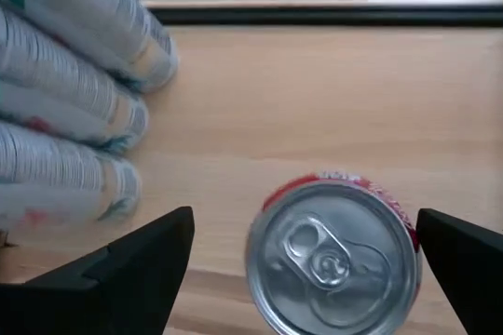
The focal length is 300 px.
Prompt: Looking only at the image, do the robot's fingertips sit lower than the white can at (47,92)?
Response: Yes.

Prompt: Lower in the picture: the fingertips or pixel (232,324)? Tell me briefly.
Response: Pixel (232,324) is lower in the picture.

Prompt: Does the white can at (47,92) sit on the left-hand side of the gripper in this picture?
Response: yes

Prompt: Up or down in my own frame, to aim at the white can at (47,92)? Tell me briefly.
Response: Move the hand up.

